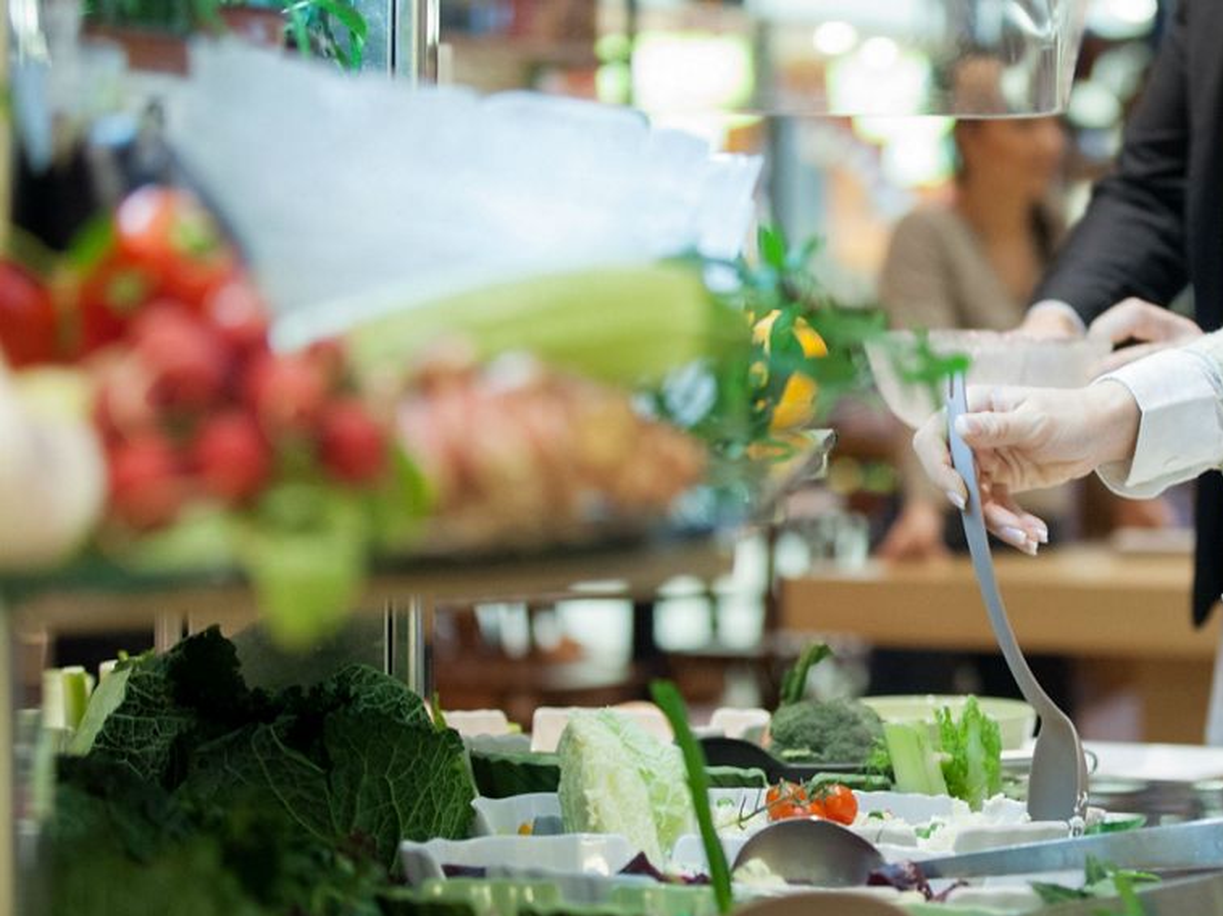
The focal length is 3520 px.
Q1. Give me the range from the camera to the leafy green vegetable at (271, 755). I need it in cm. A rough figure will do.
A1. The depth is 205 cm.

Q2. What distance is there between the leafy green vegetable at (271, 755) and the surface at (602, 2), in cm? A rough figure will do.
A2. About 73 cm apart.

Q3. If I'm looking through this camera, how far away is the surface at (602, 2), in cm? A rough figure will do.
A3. I'd say 255 cm.

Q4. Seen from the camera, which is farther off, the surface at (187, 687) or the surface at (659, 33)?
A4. My answer is the surface at (659, 33).

